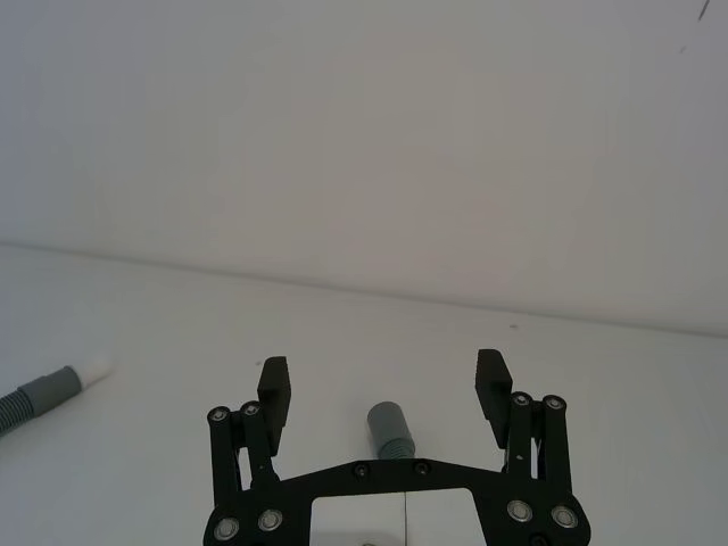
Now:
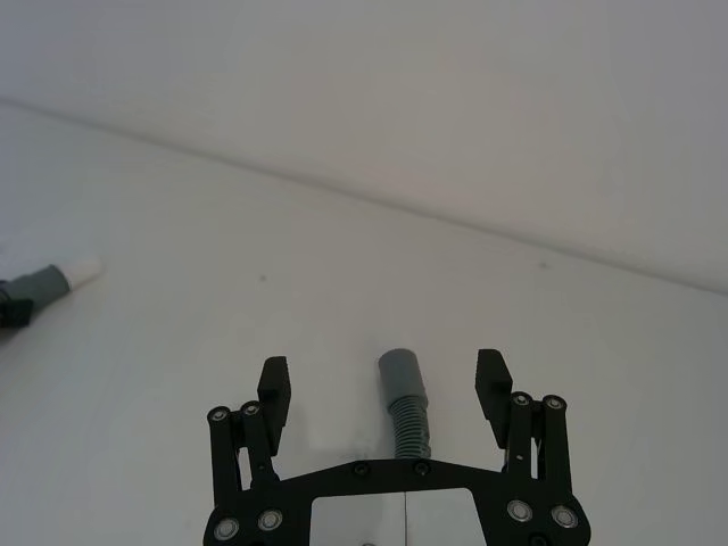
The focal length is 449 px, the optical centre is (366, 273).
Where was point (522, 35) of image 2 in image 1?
[453, 140]
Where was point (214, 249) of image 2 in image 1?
[212, 342]
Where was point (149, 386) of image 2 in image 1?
[156, 464]
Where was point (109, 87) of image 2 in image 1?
[117, 221]
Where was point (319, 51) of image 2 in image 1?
[293, 171]
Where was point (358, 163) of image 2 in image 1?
[336, 259]
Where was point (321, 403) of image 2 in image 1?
[318, 463]
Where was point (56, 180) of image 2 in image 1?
[69, 300]
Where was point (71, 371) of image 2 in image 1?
[81, 459]
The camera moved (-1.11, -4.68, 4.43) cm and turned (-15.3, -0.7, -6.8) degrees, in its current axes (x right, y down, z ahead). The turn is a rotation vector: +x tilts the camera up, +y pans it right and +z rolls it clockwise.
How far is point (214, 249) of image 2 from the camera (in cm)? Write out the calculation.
In image 1: (212, 342)
Lens distortion: small
With the camera's turn undone = (212, 342) rotated by (15.3, 0.7, 6.8) degrees = (218, 203)
Shift in y = 203 - 249 = -46 px
Pixels from centre = 203 - 273 = -70 px
Depth = (focal length · move down - pixels from centre · move ahead) / shift = (449 · (-4.68) - (-70) · 4.43) / (-46) = (-2101.32 - (-310.1)) / (-46) = -1791.22 / (-46) = 38.9 cm
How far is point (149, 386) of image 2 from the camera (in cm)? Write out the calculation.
In image 1: (156, 464)
Lens distortion: small
With the camera's turn undone = (156, 464) rotated by (15.3, 0.7, 6.8) degrees = (163, 310)
Shift in y = 310 - 386 = -76 px
Pixels from centre = 310 - 273 = 37 px
Depth = (focal length · move down - pixels from centre · move ahead) / shift = (449 · (-4.68) - 37 · 4.43) / (-76) = (-2101.32 - 163.91) / (-76) = -2265.23 / (-76) = 29.8 cm
